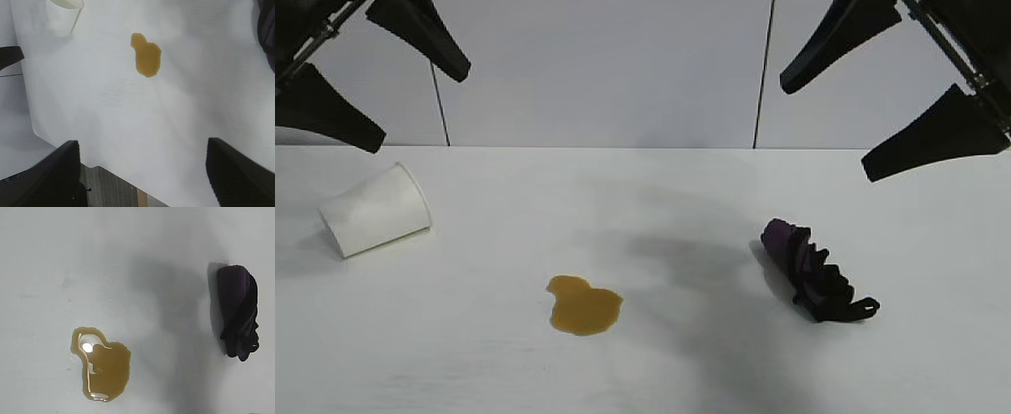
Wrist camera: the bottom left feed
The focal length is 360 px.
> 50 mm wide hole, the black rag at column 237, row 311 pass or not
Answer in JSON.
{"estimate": true}
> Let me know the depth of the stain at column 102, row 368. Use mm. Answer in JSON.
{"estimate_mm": 333}
